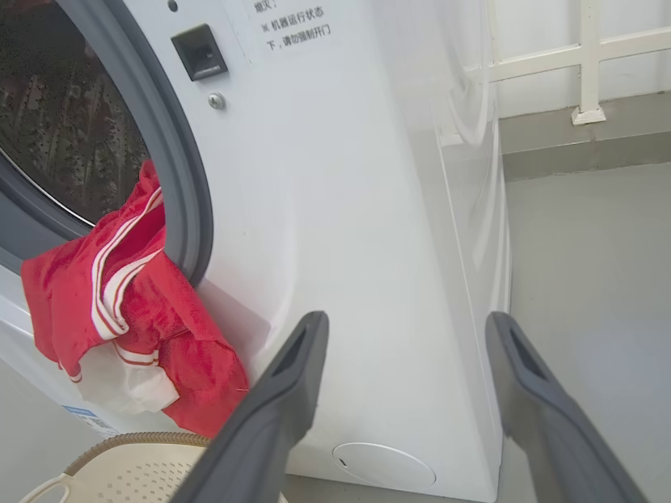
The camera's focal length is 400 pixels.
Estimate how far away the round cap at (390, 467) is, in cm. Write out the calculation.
Physical span ~ 9.9 cm
Edge pixels: (333, 456), (436, 477)
Apparent span = sqrt((436 - 333)**2 + (477 - 456)**2) = 105 px
Depth = focal length * physical span / apparent span = 400 * 9.9 / 105 = 37.7 cm
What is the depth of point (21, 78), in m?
0.401
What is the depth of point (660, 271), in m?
0.562
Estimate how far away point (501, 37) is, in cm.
75.5
